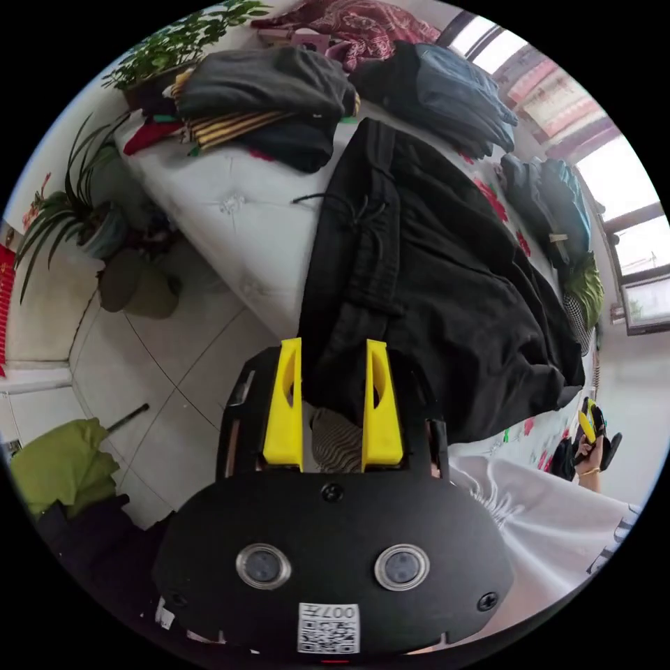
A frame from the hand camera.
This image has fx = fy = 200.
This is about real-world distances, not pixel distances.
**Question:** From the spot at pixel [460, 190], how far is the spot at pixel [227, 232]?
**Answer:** 44.2 centimeters

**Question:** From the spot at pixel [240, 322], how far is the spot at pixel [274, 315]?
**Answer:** 96.9 centimeters

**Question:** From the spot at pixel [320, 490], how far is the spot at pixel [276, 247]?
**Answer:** 26.1 centimeters

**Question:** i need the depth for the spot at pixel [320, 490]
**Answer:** 4.7 centimeters

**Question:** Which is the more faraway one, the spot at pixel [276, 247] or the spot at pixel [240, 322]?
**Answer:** The spot at pixel [240, 322]

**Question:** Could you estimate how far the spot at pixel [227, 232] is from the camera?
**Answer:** 22.3 centimeters

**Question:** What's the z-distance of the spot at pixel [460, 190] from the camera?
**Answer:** 28.7 centimeters

